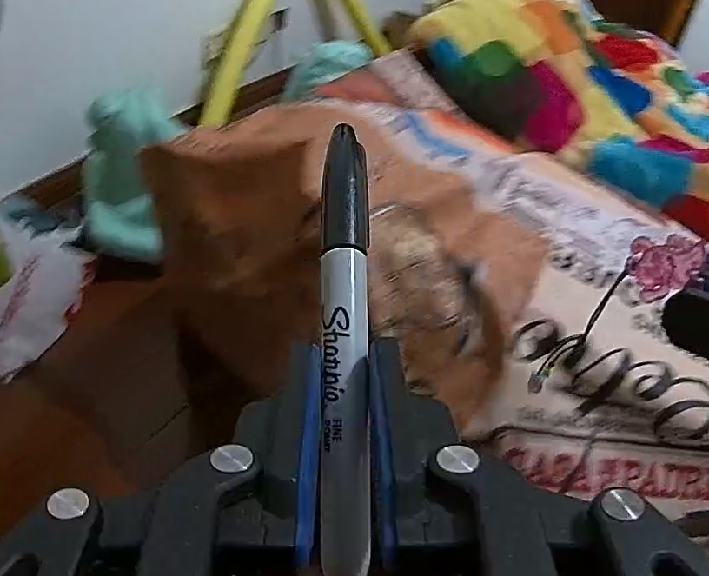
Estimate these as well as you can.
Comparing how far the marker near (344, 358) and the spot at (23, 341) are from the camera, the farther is the spot at (23, 341).
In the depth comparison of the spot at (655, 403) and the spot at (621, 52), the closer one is the spot at (655, 403).
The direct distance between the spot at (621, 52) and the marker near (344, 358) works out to 1152 millimetres.
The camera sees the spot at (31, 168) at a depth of 990 millimetres.
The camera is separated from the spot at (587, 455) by 467 millimetres.
